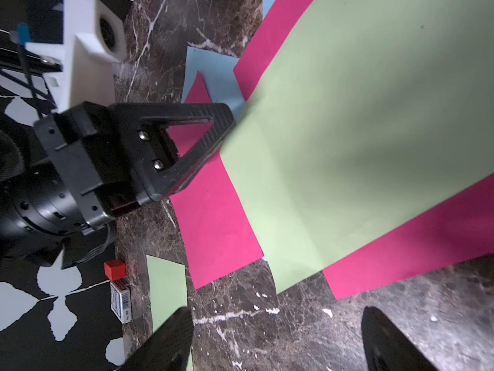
How far ahead, along the approach direction, is the light blue sheet @ x=215, y=65 from the gripper fingers? Report lengths in cm.
About 20.5 centimetres.
What planar move lines the claw up with the light blue sheet @ x=215, y=65, no forward motion? Report lengths in cm.
Left 6.8 centimetres, up 9.3 centimetres.
How close are the fingertips to the light green sheet @ x=167, y=273, distance-wise? Report lengths in cm.
About 31.4 centimetres.
